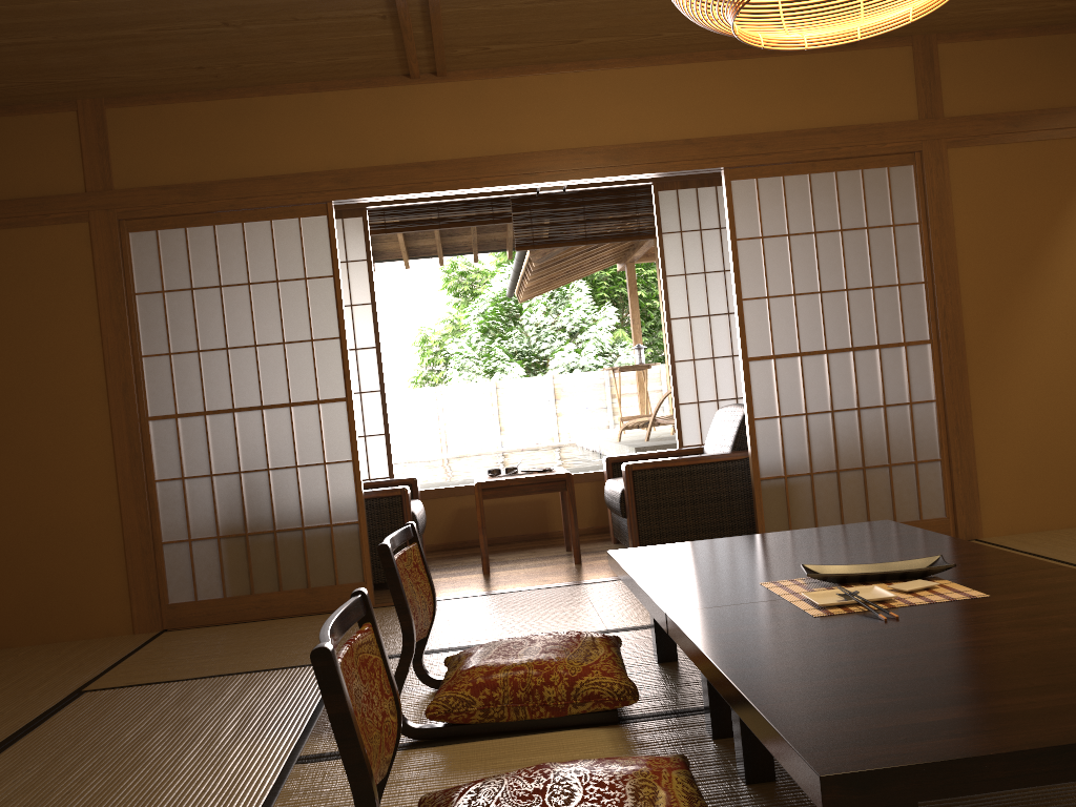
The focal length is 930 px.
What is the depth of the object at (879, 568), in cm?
232.8
